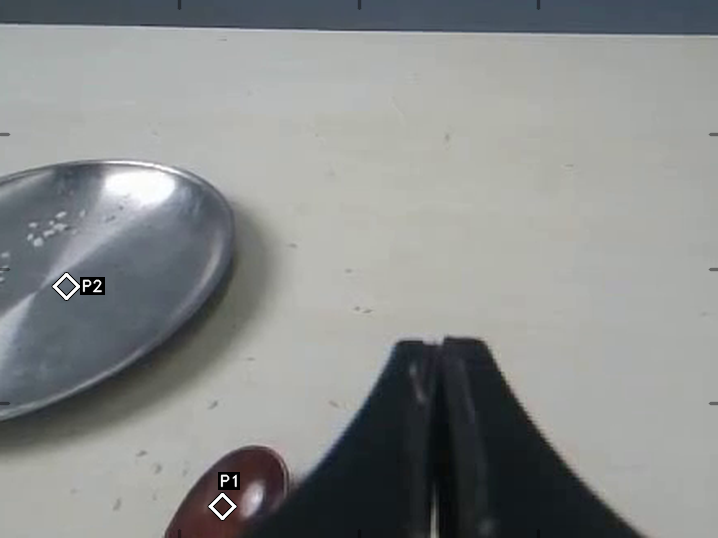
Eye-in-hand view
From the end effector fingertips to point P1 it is 20.3cm.
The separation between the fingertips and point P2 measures 35.3cm.
